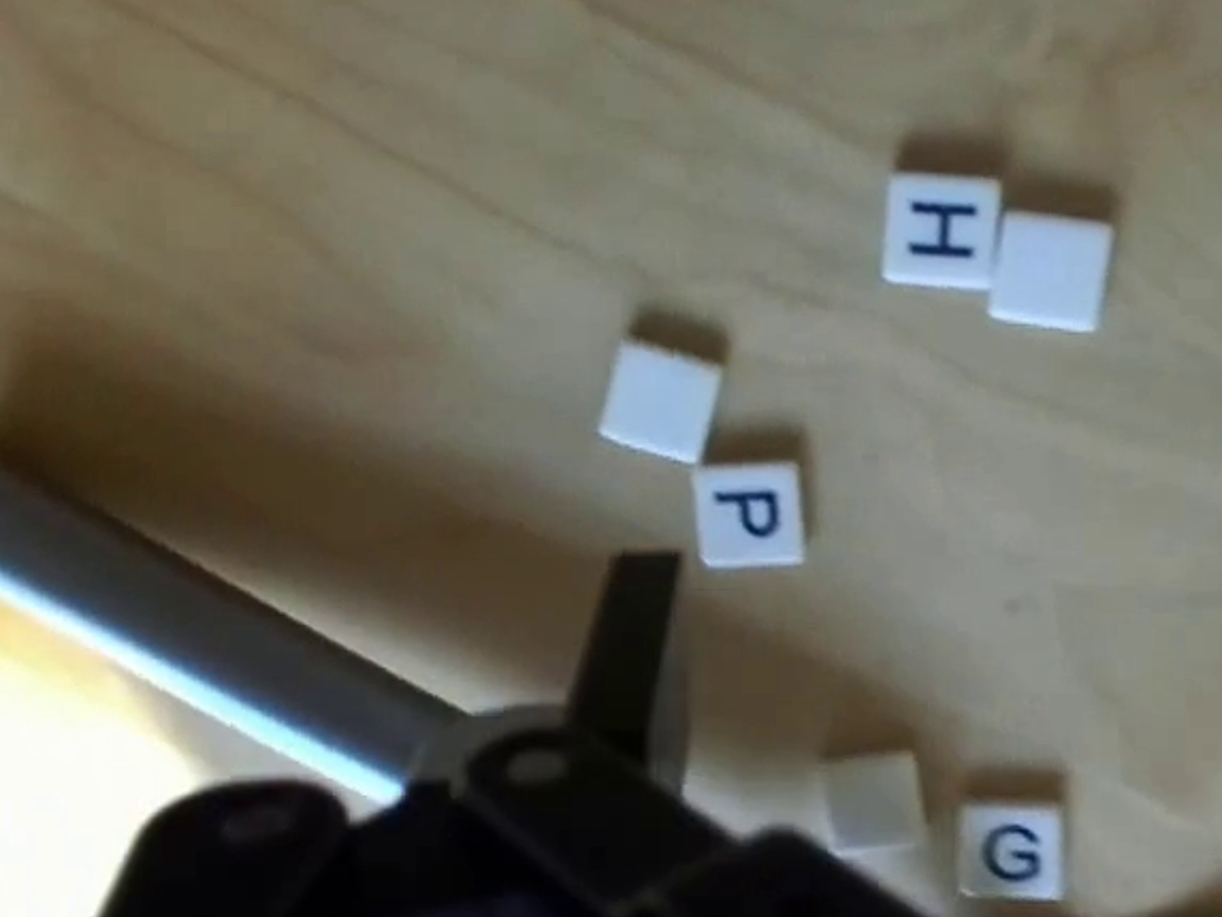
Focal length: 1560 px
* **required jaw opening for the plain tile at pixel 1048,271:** 19 millimeters
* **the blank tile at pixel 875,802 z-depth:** 293 millimeters
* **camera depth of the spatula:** 273 millimeters
